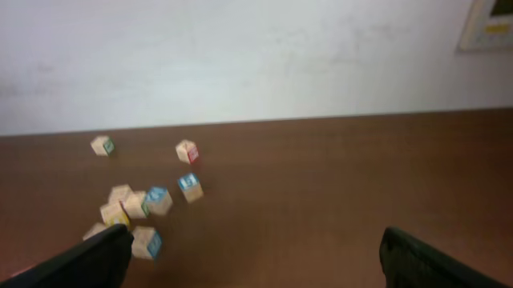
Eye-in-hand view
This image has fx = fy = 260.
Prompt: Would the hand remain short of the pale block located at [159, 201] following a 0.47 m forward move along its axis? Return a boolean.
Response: False

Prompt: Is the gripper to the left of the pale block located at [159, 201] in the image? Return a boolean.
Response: False

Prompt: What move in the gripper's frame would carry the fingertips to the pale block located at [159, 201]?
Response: Left by 0.156 m, then down by 0.189 m, then forward by 0.270 m

